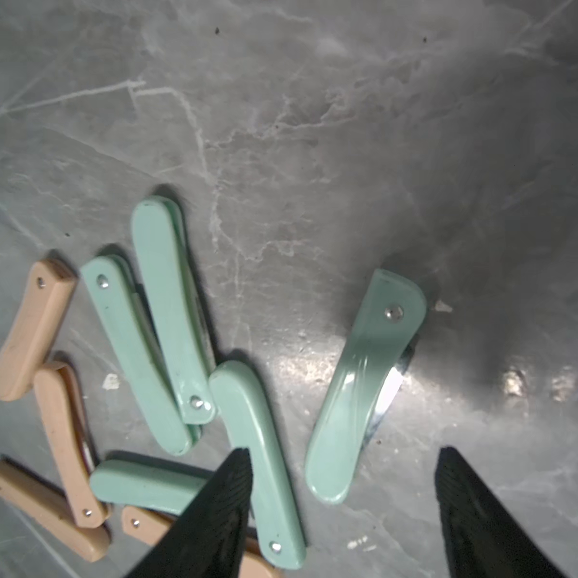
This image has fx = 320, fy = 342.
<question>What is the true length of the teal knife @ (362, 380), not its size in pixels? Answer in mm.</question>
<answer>~98 millimeters</answer>
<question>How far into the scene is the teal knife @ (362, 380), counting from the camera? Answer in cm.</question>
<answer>~12.5 centimeters</answer>
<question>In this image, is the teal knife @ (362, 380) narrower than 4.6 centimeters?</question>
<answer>Yes</answer>
